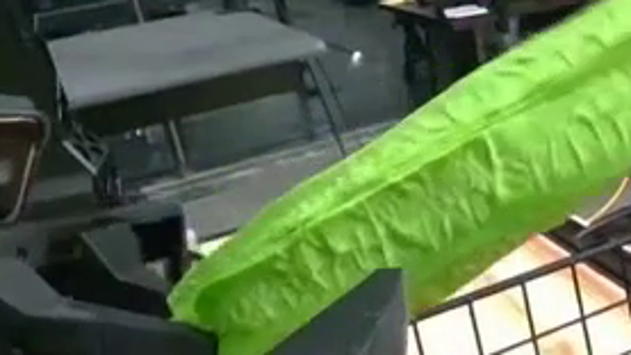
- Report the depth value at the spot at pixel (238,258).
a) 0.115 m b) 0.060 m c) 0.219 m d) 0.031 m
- c)
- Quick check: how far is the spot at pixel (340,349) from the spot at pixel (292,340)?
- 0.006 m
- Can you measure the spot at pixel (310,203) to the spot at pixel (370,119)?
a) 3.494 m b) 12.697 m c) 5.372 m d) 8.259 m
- a)
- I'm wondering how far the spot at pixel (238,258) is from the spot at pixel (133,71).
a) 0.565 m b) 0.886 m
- b)
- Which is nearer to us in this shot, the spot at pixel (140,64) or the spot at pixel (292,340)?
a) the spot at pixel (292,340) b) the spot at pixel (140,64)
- a)
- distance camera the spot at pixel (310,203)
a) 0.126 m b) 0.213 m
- b)
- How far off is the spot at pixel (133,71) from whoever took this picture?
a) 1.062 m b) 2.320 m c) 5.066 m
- a)
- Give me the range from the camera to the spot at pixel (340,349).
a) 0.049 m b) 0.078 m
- b)
